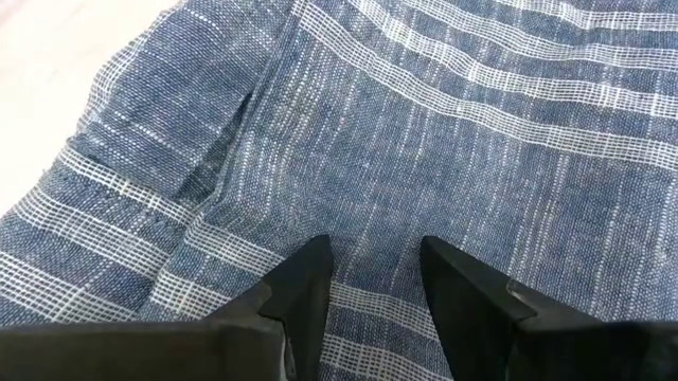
Question: In this camera frame, is the cloth at <379, 123> above or below where the gripper is pointing, i.e. should it move up or down?
Answer: up

Question: How far forward must the end effector still travel before its fingertips come level with the cloth at <379, 123>?
Answer: roughly 1.0 inches

